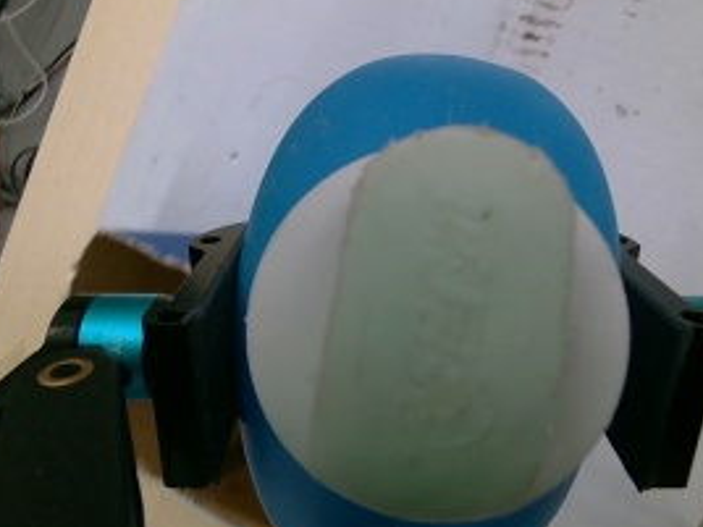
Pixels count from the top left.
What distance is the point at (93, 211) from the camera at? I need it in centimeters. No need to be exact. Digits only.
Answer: 50
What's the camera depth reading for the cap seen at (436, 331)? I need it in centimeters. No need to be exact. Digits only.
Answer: 6
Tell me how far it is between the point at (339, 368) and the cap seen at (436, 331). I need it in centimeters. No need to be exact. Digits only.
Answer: 1
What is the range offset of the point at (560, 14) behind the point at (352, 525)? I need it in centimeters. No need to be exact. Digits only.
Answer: 30
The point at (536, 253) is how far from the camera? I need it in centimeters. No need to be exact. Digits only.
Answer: 6
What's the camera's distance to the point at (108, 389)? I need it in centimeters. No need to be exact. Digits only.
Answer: 7
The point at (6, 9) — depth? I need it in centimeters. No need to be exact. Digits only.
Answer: 128
